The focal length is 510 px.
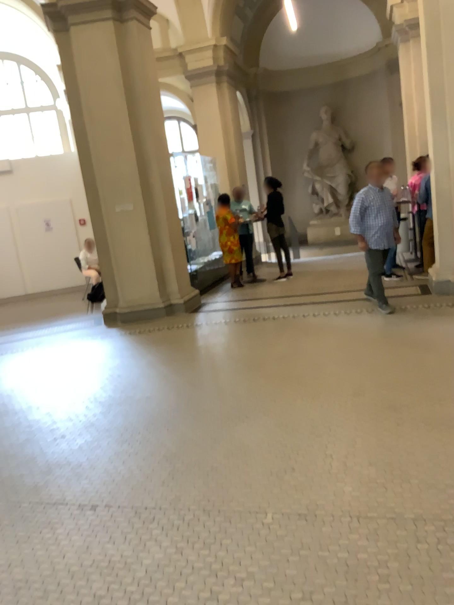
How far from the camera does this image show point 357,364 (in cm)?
426

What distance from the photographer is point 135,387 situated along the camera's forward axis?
175 inches

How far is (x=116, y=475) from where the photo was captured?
2.99m

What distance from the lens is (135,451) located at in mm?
3252

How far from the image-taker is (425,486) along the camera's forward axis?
8.03 feet

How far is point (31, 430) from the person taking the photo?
381 centimetres

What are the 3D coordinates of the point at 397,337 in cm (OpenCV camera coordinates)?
(158, 35, 476)

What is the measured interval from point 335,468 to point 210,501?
0.69 m

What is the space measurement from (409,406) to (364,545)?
1409mm

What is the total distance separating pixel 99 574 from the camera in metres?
2.17

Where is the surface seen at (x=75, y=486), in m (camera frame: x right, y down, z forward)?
(-0.87, 1.07, 2.92)

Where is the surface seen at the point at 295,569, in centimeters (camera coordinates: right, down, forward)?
(27, 107, 203)

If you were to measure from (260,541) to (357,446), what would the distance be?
0.94 metres

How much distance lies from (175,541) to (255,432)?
1081 mm

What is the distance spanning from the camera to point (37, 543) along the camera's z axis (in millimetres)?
2447

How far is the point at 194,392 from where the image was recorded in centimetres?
415
